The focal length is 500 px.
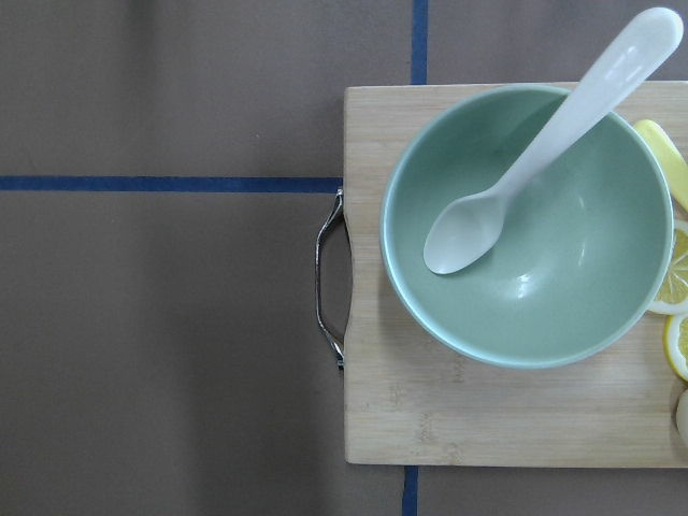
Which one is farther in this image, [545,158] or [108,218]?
[108,218]

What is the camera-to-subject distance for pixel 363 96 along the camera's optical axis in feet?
1.021

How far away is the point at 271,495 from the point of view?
1.094 ft

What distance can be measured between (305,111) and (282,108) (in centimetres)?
1.6

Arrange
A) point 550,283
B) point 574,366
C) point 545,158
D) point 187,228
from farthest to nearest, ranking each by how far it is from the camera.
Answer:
point 187,228 → point 574,366 → point 550,283 → point 545,158

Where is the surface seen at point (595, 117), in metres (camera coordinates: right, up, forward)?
(0.116, 0.064, 0.230)

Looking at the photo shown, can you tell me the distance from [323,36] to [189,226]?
153 mm

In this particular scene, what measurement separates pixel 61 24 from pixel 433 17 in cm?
24.9

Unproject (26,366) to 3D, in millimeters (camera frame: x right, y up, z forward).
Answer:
(-219, -75, 340)

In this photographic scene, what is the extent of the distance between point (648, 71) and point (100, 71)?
0.322m

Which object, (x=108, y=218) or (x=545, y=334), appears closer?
(x=545, y=334)

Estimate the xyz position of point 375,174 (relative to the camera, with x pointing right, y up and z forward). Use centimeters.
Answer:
(1.9, 5.1, 31.1)

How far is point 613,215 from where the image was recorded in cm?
26.5

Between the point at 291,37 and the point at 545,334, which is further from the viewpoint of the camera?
the point at 291,37

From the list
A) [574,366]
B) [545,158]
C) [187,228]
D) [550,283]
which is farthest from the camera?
[187,228]

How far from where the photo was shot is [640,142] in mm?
245

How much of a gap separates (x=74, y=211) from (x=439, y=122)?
0.250 m

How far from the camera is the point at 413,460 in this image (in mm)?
314

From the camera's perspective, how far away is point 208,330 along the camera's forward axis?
1.095 feet

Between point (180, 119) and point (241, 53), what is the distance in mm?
60

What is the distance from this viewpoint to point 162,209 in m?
0.333

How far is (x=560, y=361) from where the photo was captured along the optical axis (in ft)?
0.787

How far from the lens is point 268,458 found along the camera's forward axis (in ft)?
1.093
